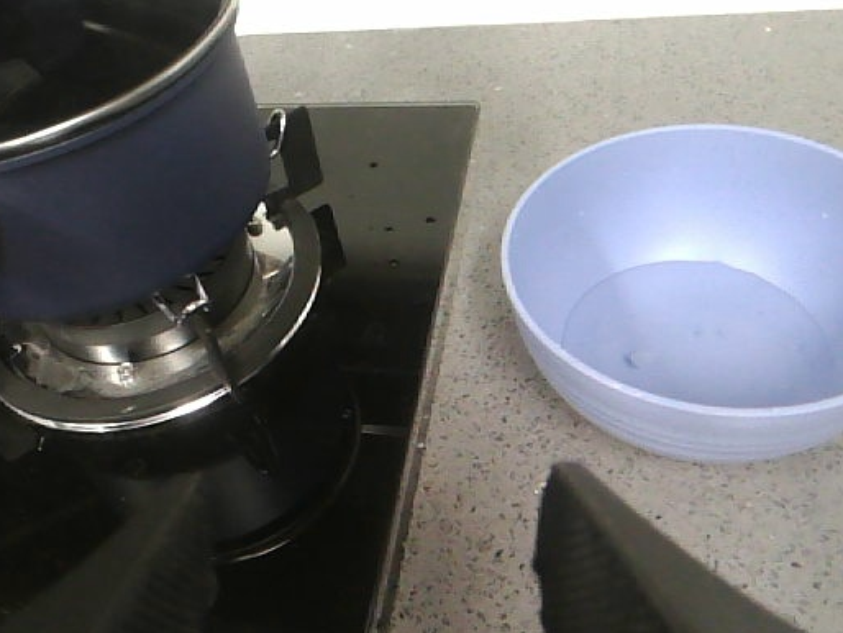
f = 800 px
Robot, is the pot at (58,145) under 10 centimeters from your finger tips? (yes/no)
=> no
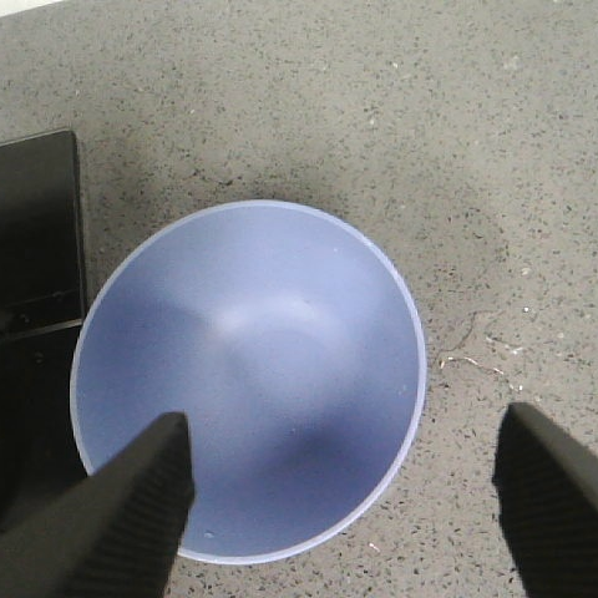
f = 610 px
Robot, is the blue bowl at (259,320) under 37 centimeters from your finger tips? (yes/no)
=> yes
